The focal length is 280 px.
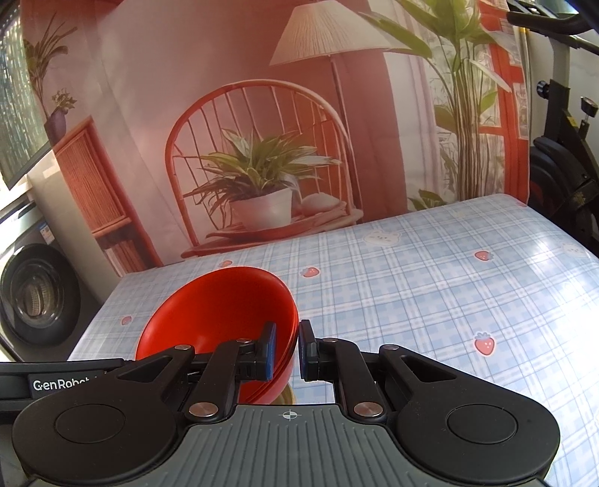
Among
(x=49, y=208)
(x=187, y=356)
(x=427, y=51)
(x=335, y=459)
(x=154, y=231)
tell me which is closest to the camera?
(x=335, y=459)

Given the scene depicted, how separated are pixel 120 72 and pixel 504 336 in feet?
2.656

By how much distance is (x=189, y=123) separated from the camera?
1.672 ft

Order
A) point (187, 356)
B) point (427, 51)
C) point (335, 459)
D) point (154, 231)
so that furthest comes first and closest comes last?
point (154, 231) > point (427, 51) > point (187, 356) > point (335, 459)

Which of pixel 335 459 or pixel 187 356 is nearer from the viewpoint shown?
pixel 335 459

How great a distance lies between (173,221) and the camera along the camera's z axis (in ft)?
2.144

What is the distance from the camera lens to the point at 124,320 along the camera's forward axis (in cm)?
46.8

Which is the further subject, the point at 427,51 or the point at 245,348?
the point at 427,51

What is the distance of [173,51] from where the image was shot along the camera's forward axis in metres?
0.417

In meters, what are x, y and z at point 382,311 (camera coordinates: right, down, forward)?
(0.118, 0.061, 0.327)

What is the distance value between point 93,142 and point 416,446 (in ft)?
2.498

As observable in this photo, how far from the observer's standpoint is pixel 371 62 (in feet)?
1.407

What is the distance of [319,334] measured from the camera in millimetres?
329

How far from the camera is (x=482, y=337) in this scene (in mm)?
243

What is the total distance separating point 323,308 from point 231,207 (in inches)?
14.38

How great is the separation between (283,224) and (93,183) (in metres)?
0.513

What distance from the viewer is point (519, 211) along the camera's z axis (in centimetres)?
38.9

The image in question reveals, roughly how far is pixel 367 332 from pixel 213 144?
471mm

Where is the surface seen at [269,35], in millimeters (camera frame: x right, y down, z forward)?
(-32, -431, 405)

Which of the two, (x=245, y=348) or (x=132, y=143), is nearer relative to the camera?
(x=245, y=348)

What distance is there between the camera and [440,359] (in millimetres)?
246

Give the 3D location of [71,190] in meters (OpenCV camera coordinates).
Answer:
(-0.602, -0.199, 0.597)

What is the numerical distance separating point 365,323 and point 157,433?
302 millimetres
